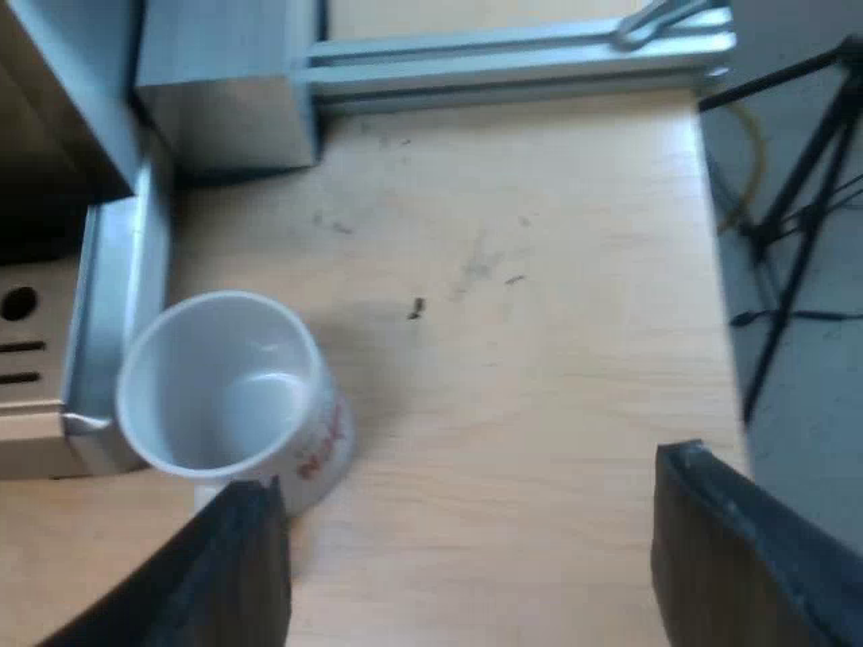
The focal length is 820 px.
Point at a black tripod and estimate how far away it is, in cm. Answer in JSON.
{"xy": [808, 220], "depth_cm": 103.8}
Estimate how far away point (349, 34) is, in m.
0.523
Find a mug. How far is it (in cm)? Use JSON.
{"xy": [223, 391], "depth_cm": 41.9}
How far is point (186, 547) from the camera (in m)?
0.089
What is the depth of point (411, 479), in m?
0.414
